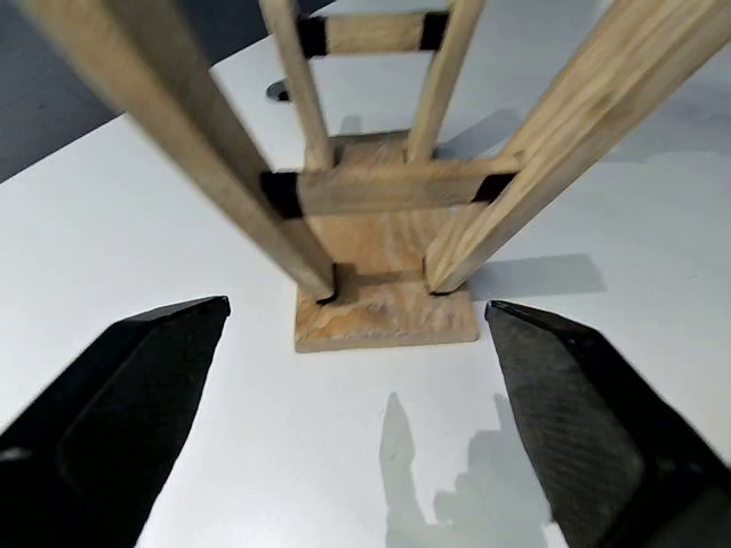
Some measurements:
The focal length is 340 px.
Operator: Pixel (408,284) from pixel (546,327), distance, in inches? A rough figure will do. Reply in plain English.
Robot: The 3D distance between pixel (408,284) and pixel (546,327) comes to 8 inches.
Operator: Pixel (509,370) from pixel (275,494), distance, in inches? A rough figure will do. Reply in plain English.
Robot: The 3D distance between pixel (509,370) and pixel (275,494) comes to 8 inches.
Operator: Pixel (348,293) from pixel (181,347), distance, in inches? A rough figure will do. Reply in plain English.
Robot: The 3D distance between pixel (348,293) and pixel (181,347) comes to 7 inches.
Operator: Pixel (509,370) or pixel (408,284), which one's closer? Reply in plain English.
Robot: Checking pixel (408,284) against pixel (509,370), the one with less depth is pixel (509,370).
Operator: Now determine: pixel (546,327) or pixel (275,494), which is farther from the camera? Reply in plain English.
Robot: Comparing how far pixel (546,327) and pixel (275,494) are from the camera, the farther is pixel (275,494).
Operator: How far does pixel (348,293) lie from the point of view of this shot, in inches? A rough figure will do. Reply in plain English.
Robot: The scene depth at pixel (348,293) is 10 inches.
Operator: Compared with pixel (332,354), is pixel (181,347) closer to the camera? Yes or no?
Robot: yes
